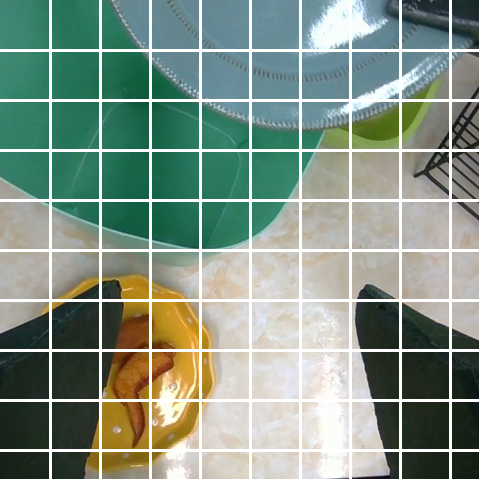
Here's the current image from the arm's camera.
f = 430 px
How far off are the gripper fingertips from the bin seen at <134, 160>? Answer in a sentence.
The bin seen at <134, 160> lies roughly 15 inches from the fingertips.

